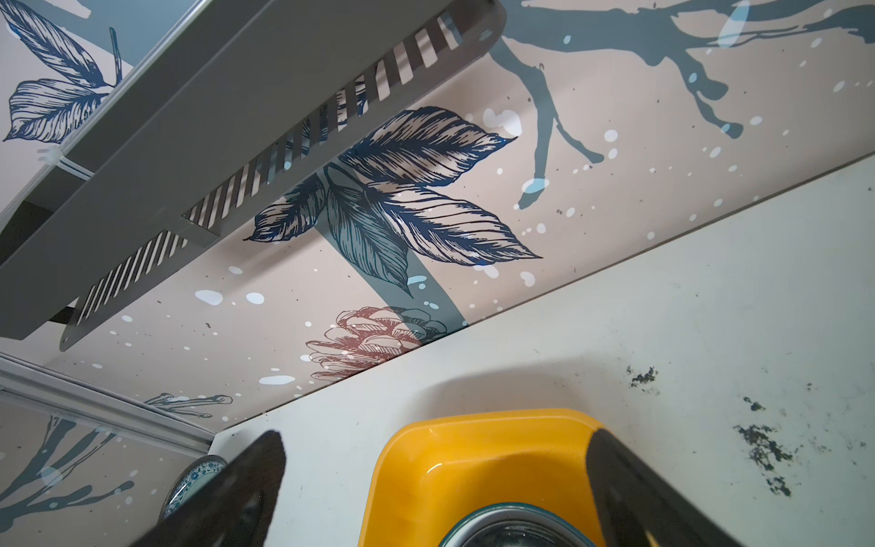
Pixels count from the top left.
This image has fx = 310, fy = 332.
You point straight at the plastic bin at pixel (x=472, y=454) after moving 4.0 cm right and 23.6 cm down.
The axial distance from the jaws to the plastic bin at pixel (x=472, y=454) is 15.8 cm.
